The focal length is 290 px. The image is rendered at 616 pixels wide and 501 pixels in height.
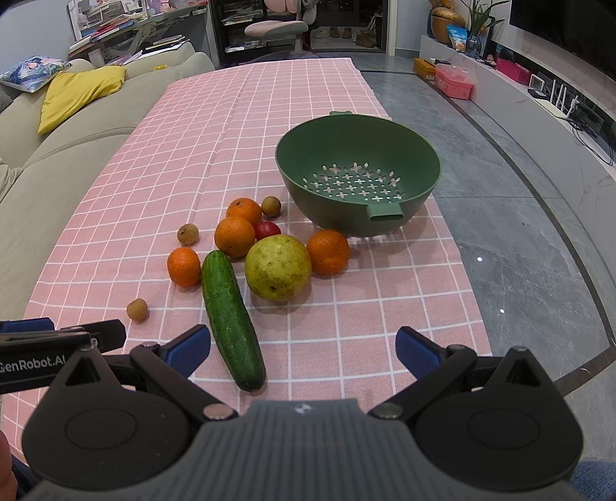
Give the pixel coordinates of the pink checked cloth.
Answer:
(308, 116)

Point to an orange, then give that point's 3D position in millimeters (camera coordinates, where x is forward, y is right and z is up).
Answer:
(328, 251), at (287, 24, 8)

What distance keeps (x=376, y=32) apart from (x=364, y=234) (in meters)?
3.409

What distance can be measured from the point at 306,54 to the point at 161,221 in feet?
7.313

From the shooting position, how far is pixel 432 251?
32.3 centimetres

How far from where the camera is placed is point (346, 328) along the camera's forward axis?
0.274 meters

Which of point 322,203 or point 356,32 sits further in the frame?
point 356,32

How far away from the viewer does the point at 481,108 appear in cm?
150.5

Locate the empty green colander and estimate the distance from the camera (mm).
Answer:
(358, 154), 407 mm

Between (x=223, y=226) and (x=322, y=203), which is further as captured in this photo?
(x=223, y=226)

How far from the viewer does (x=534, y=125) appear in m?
1.060

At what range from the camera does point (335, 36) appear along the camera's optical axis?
2.997m

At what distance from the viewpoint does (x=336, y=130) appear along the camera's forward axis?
1.259 feet

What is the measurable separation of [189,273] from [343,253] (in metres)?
0.162

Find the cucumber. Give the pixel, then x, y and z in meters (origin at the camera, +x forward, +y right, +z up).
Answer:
(231, 320), at (0.247, -0.065, -0.054)

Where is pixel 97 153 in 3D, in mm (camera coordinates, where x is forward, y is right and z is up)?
(576, -543, 279)

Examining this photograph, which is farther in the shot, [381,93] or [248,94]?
[381,93]

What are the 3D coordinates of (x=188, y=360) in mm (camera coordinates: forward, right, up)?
(107, -48, -42)

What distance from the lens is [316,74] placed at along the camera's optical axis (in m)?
0.727

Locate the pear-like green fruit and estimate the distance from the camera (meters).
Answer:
(278, 267), 0.251 meters

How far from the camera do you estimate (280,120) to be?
1.769 feet

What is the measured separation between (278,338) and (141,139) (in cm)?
58.7
